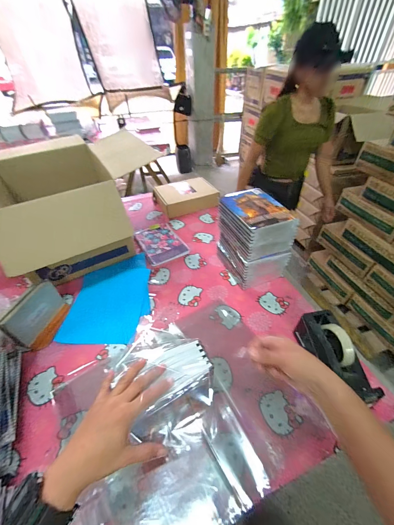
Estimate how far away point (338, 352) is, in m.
0.475
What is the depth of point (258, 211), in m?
0.654
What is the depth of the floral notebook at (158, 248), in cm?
90.9
